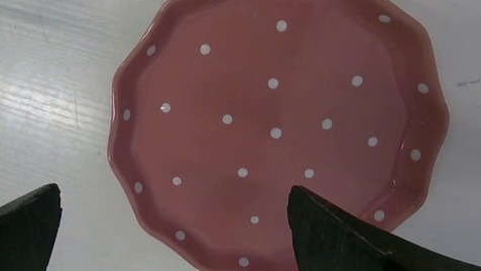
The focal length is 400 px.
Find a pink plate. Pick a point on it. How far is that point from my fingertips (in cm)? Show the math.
Where the fingertips would meet: at (172, 193), depth ≈ 14.9 cm
Pink plate: at (277, 76), depth ≈ 23.8 cm
Forward = object depth − fingertip depth = 23.8 − 14.9 = 8.9 cm
Right of the fingertips ≈ 6.0 cm
Down from the fingertips ≈ -5.9 cm
Straight-line distance = √(forward² + right² + down²) = √(8.9² + 6.0² + (-5.9)²) = 12.2 cm
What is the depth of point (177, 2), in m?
0.22
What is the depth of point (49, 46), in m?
0.25
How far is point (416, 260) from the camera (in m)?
0.08
